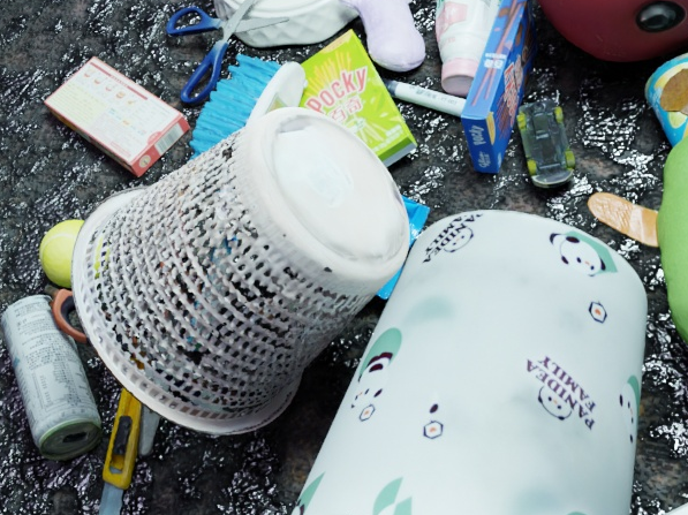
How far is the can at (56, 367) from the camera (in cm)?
94.2
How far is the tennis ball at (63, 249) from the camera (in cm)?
100.6
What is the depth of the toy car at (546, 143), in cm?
96.0
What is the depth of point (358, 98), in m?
1.022
